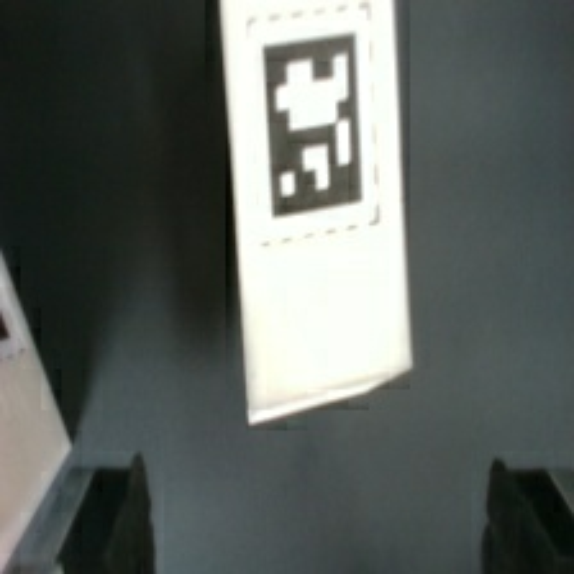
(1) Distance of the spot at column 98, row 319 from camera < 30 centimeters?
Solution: yes
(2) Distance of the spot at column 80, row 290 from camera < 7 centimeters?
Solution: no
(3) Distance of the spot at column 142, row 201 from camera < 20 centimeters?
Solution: yes
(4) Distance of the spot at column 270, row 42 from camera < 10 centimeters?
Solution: yes
